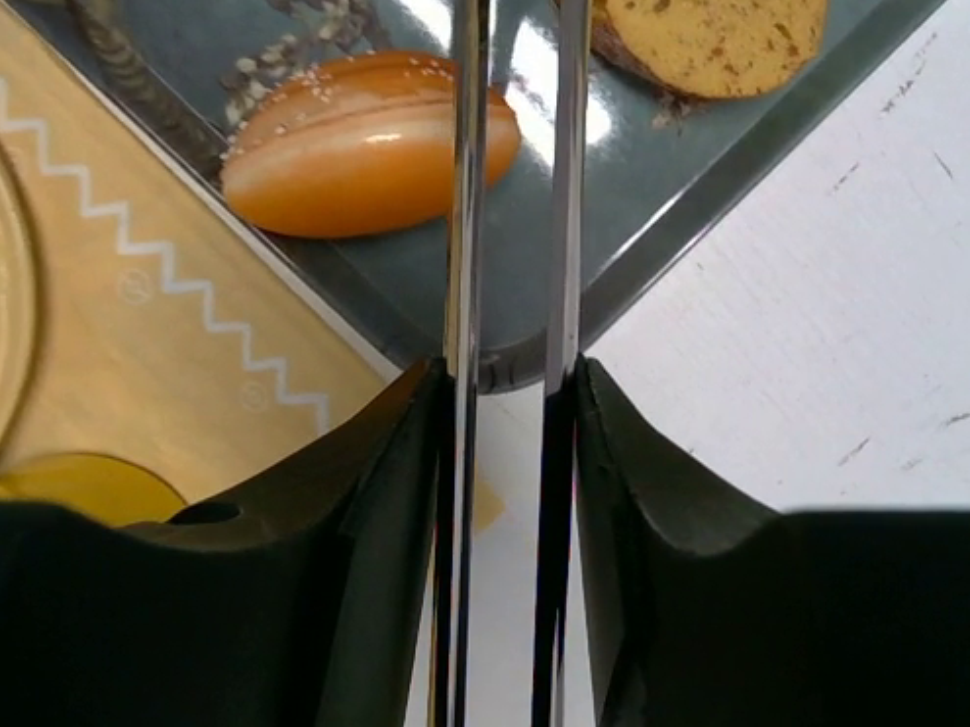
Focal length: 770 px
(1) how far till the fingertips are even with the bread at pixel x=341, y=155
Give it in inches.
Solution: Approx. 2.7in.
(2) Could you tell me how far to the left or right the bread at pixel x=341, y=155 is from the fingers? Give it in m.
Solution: Something like 0.045m to the left.
